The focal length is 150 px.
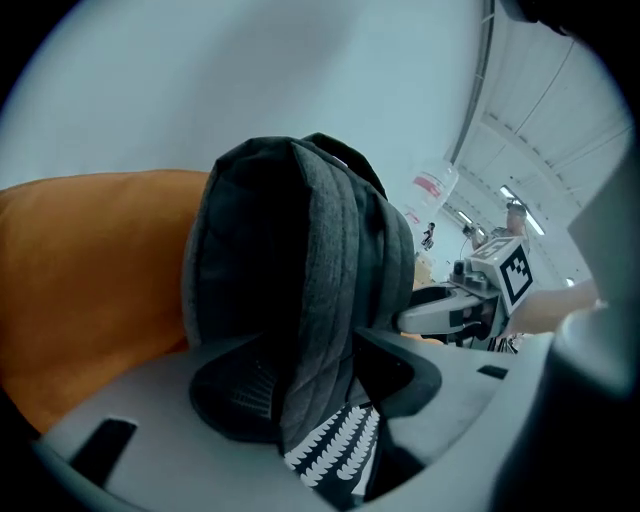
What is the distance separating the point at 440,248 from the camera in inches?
196.36

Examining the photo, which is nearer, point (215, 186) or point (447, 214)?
point (215, 186)

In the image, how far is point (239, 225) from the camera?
91mm

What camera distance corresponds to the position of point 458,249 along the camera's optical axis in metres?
4.651

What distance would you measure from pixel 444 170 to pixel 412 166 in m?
0.262

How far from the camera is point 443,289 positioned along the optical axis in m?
0.175

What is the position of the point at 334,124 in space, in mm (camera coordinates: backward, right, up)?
(-349, 43, 373)

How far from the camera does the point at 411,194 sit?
85.9 centimetres

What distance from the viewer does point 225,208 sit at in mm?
85

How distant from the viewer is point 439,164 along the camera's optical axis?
2.380 feet

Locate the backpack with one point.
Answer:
(291, 250)

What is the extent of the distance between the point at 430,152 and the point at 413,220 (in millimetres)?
753

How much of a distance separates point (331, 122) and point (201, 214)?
435 mm

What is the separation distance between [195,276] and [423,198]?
3.649 ft

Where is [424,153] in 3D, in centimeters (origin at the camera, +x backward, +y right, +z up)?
(-91.3, 82.5, 80.4)

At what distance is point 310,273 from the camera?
8.6 cm

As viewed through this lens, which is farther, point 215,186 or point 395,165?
point 395,165

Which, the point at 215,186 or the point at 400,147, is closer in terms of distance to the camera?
the point at 215,186
